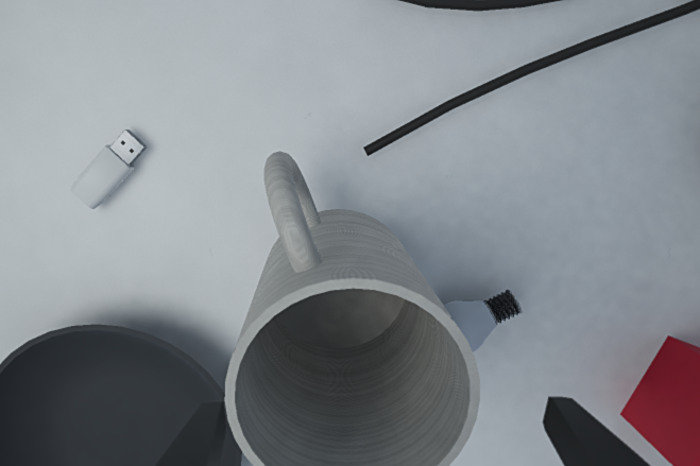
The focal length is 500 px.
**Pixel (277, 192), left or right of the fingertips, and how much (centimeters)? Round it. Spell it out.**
three centimetres to the left

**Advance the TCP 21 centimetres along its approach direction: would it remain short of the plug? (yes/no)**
no

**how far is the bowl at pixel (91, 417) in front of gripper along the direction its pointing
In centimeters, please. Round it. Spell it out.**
thirteen centimetres

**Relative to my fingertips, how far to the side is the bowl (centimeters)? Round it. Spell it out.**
fourteen centimetres to the left

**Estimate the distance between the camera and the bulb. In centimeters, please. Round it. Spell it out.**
twenty-five centimetres

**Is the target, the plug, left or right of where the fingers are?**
left

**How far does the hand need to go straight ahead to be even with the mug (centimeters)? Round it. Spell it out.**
twelve centimetres

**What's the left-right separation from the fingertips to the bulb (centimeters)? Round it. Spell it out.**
seven centimetres to the right

